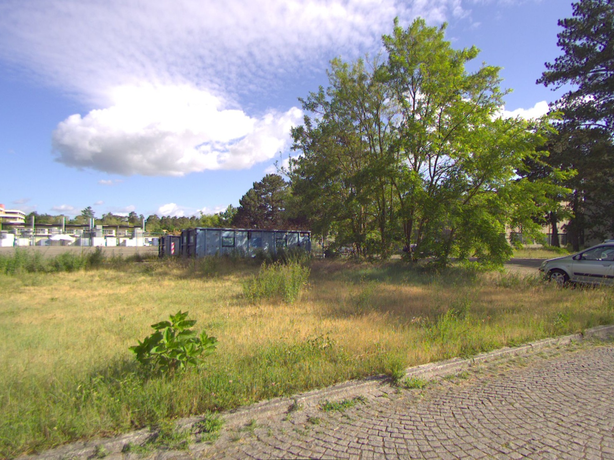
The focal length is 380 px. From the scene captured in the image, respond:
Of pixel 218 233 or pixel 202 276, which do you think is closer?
pixel 202 276

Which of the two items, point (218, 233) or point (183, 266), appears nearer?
point (183, 266)

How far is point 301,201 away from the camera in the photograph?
16147mm

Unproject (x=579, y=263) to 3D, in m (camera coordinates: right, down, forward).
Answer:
(8.28, 0.97, 11.53)

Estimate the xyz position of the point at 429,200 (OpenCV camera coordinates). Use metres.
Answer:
(4.20, -0.96, 13.03)

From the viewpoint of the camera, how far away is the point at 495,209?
45.1 ft

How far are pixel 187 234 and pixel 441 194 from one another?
1189 cm

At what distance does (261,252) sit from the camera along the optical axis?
17.9 meters

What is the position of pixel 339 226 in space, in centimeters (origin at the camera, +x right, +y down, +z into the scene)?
(152, -17, 1808)

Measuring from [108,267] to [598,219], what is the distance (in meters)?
54.1

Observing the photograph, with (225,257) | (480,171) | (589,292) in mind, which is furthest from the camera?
(225,257)

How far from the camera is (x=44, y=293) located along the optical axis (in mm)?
9782

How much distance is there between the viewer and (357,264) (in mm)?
14718

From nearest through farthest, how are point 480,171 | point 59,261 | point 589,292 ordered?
point 589,292, point 480,171, point 59,261

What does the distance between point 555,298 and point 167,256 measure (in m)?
13.5

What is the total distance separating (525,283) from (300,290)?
6641 millimetres

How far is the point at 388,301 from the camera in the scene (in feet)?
29.1

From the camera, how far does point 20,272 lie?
12423 mm

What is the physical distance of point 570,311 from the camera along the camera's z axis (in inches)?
296

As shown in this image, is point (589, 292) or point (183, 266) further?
point (183, 266)

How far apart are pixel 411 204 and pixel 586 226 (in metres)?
51.7

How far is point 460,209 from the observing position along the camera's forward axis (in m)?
12.3

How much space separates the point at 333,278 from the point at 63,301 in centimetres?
722
